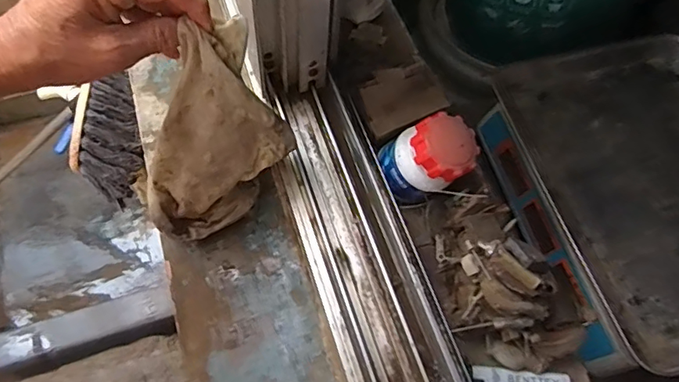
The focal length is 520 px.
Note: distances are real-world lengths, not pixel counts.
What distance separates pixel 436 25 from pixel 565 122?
376 mm

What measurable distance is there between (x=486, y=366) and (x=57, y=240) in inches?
51.55

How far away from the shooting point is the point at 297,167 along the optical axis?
0.45m

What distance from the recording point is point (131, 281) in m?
1.38

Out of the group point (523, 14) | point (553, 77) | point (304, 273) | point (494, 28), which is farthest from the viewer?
point (494, 28)

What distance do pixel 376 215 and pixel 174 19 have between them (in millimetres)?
217

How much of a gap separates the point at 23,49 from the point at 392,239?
0.940 ft

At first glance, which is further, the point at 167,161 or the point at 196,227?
the point at 196,227

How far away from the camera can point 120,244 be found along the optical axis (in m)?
1.40

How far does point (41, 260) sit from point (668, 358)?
1.41m

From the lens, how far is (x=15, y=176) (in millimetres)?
1402

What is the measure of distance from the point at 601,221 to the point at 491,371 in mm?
198

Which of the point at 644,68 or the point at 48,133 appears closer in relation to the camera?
the point at 644,68

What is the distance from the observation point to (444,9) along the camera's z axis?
0.86 metres

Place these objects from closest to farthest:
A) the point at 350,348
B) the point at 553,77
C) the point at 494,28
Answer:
the point at 350,348 < the point at 553,77 < the point at 494,28

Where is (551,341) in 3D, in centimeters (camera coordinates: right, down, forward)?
(15.7, 11.1, 39.7)

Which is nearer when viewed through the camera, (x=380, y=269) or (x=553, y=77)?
(x=380, y=269)

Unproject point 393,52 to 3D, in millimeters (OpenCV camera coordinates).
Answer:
(54, -142, 529)

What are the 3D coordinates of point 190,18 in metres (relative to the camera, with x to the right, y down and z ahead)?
(-0.094, -0.108, 0.316)

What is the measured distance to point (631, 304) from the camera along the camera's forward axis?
0.47m

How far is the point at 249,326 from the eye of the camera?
16.93 inches

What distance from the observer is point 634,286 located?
0.47m

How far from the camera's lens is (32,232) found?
136.1cm
